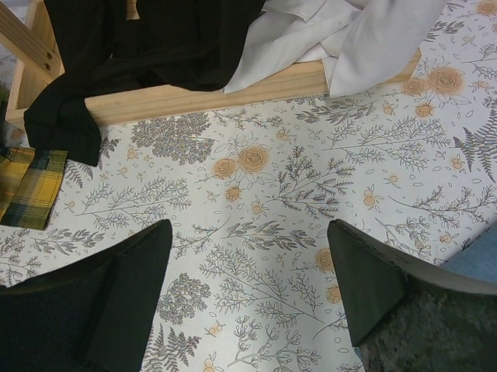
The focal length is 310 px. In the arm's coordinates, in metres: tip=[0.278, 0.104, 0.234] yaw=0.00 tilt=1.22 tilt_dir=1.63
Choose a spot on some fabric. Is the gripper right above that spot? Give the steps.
Fabric: at (32, 172)
Where the gripper would land: (280, 268)
Gap right in the picture ~ -0.356 m
Gap up in the picture ~ 0.137 m
Picture right, in the arm's axes = (cos(yaw), sin(yaw)) = (cos(0.00), sin(0.00)) = (1.000, 0.000)
Picture up, in the arm's axes = (-sin(yaw), cos(yaw)) = (0.000, 1.000)
Move = gap right * picture right + gap up * picture up = -0.356 * (1.000, 0.000) + 0.137 * (0.000, 1.000) = (-0.356, 0.137) m
Target = tip + move = (0.278, 0.104) + (-0.356, 0.137) = (-0.078, 0.241) m
Length of the move = sqrt((-0.356)**2 + 0.137**2) = 0.381 m
Lined up (within 0.02 m)? 0.381 >= 0.02, so no
